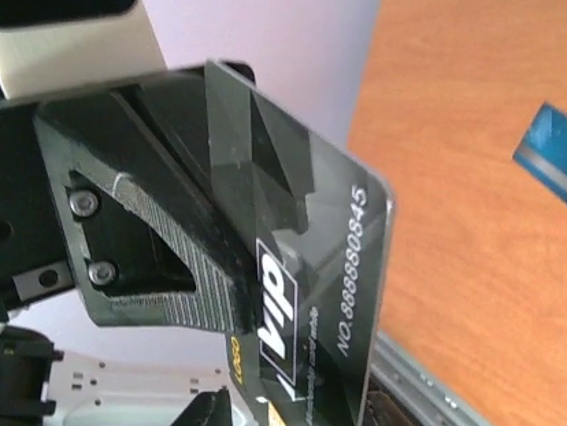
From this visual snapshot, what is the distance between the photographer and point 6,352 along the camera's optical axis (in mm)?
450

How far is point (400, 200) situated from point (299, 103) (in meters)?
0.28

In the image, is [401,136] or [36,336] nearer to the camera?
[36,336]

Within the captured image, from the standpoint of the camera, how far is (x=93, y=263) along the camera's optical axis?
0.479 ft

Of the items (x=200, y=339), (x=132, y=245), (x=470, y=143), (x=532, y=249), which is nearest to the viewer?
(x=132, y=245)

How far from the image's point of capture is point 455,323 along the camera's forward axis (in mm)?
501

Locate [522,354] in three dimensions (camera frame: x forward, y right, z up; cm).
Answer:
(42.2, 19.0, -11.2)

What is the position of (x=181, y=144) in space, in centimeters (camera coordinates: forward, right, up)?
(13.3, -2.5, 1.7)

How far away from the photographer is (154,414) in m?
0.49

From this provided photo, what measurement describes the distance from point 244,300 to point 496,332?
0.41m

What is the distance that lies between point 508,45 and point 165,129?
449 mm

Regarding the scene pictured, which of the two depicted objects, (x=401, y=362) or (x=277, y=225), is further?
(x=401, y=362)

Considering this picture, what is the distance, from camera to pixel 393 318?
598mm

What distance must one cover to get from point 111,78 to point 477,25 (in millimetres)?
473

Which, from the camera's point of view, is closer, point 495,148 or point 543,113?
point 543,113

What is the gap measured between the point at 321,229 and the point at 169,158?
0.203 ft

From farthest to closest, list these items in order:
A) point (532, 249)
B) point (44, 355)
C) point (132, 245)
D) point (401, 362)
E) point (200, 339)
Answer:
point (200, 339) → point (401, 362) → point (44, 355) → point (532, 249) → point (132, 245)

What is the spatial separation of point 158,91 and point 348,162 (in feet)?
0.30

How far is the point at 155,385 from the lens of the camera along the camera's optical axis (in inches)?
19.41

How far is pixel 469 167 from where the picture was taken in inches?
20.50

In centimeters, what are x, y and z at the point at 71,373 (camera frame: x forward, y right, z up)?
(47.0, -18.6, -14.1)

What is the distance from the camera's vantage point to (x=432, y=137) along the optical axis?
0.59 metres

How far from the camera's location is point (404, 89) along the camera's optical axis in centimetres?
65.5
